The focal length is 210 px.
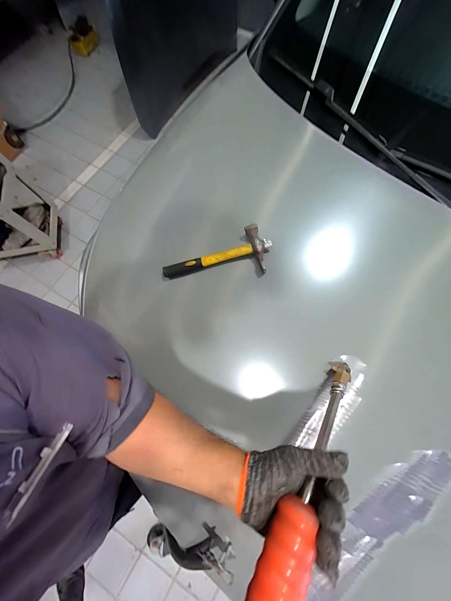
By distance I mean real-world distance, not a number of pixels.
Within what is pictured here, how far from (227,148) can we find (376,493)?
125.2cm

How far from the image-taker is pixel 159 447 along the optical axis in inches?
11.17

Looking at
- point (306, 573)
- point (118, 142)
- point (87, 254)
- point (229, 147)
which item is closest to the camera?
point (306, 573)

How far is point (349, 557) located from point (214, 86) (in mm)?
1135

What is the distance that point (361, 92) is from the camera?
1.144 meters

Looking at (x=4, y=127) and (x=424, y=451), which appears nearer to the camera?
(x=424, y=451)

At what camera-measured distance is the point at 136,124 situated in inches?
78.68

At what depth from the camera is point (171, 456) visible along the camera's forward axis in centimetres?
28.0

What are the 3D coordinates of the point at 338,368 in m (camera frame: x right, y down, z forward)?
(0.206, 0.124, 0.385)

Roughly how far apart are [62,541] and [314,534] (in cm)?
32.5

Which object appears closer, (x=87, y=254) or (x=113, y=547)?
(x=87, y=254)

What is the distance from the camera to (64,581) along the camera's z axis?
0.462 m

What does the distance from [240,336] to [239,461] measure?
1.502 m

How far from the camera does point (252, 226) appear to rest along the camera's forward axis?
17.70 inches

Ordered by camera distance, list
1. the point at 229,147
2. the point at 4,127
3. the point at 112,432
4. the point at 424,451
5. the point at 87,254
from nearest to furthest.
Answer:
the point at 112,432
the point at 424,451
the point at 87,254
the point at 229,147
the point at 4,127

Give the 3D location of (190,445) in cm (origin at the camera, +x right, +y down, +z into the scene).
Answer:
(-4.7, 19.7, 28.7)

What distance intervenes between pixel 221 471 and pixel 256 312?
4.982ft

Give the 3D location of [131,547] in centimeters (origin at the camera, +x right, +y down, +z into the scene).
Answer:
(-49.7, 130.4, 111.7)

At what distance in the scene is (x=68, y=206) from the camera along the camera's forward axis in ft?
5.640

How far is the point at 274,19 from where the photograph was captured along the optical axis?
599 millimetres

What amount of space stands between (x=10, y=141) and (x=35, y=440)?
269.8 cm

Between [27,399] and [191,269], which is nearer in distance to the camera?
[27,399]

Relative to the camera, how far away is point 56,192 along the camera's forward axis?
2.005 meters
